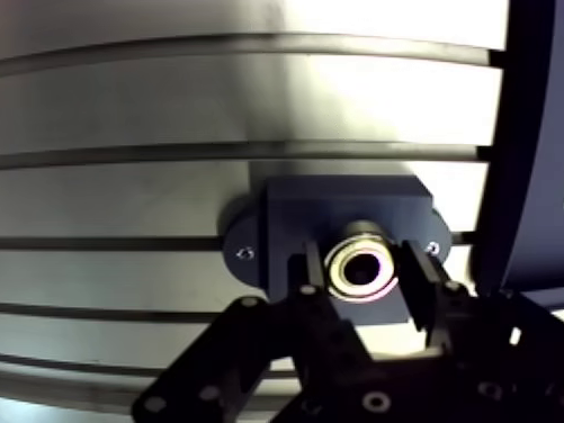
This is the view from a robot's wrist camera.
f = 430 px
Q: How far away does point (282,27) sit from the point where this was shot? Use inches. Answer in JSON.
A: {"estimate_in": 6.8}
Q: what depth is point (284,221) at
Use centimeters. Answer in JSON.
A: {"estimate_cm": 18.7}
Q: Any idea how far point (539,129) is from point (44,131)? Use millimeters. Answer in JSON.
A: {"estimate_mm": 233}
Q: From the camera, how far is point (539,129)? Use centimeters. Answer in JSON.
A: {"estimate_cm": 16.5}
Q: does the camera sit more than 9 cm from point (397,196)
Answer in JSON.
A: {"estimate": true}
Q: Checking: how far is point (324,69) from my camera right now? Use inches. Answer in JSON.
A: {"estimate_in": 7.2}
